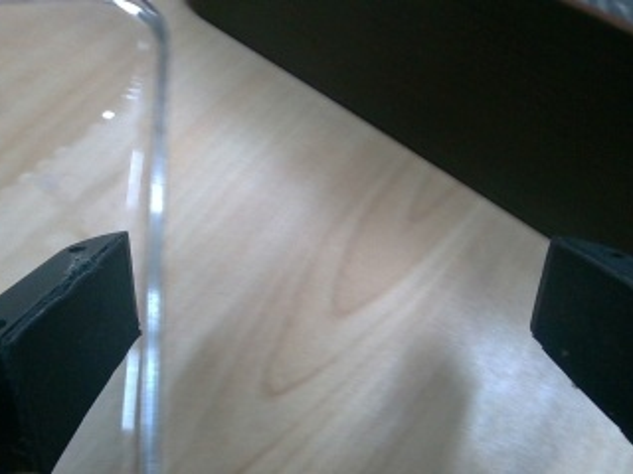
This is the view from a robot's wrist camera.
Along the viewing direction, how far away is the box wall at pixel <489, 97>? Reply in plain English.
Roughly 11.1 cm from the viewpoint.
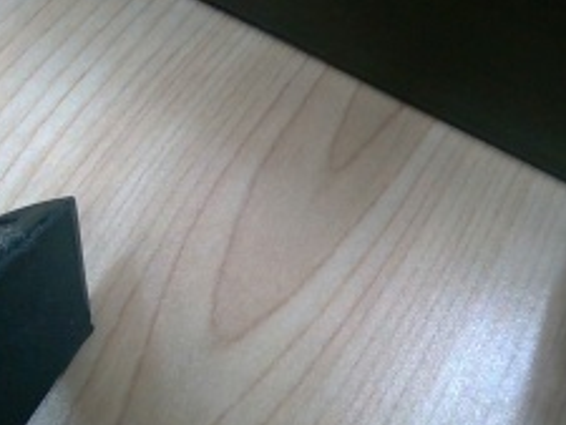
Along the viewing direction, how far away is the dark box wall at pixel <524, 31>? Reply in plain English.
Roughly 8.1 cm from the viewpoint.
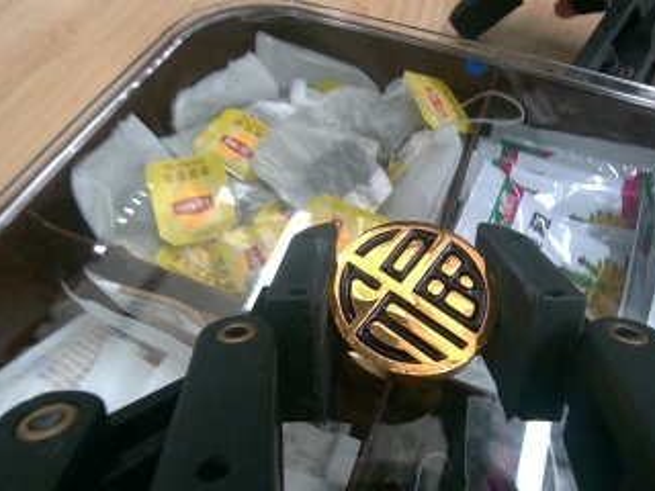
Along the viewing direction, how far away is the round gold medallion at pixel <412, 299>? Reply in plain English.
Roughly 9.0 cm from the viewpoint.
